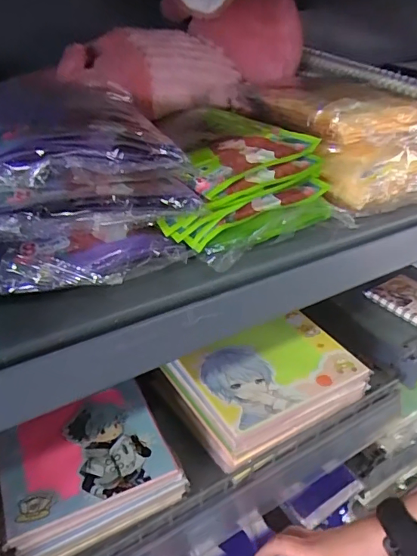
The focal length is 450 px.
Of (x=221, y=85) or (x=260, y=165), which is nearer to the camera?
(x=260, y=165)

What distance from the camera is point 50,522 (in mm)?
359

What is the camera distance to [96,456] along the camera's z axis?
0.407m

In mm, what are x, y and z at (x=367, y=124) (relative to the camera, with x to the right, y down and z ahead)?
(115, -109, 329)

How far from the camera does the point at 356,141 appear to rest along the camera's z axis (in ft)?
1.141

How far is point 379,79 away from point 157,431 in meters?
0.406

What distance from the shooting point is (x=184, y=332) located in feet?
0.878

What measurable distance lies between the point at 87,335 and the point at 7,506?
21.5cm

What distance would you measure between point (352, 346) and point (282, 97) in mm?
308

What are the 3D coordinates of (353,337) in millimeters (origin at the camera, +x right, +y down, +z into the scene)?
(182, 75, 550)

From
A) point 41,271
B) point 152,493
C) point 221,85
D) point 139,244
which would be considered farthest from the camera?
point 221,85

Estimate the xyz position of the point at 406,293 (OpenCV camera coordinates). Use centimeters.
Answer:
(27.0, 2.2, 59.9)

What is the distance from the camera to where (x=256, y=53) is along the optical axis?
46.2 centimetres

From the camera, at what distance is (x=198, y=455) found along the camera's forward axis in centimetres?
46.8

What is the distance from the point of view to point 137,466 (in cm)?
39.9

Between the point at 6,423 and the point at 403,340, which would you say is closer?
the point at 6,423

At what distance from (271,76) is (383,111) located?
0.165m

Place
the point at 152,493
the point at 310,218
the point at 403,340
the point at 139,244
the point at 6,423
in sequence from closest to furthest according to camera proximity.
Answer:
the point at 6,423
the point at 139,244
the point at 310,218
the point at 152,493
the point at 403,340

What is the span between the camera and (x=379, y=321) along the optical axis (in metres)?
0.565

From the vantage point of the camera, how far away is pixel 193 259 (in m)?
0.296

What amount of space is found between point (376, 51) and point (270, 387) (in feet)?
1.863

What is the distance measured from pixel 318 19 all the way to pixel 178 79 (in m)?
0.280

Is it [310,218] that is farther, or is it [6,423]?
[310,218]
